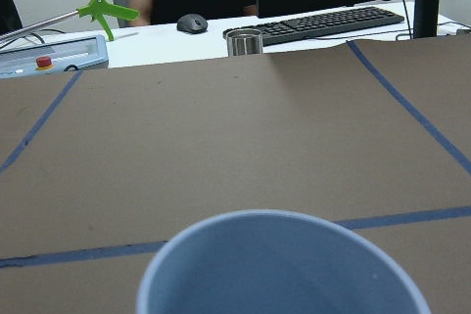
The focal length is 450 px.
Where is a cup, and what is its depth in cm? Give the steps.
Position in the image: (243, 40)
Edge pixels: (228, 43), (262, 39)
Size in pixels = √((262 − 228)² + (43 − 39)²) = 34 px
True size ≈ 5.4 cm
Distance from the camera = focal length × true size / size in pixels = 450 × 5.4 / 34 = 71.5 cm
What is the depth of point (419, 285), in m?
0.259
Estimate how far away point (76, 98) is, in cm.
56.9
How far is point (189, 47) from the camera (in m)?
1.086
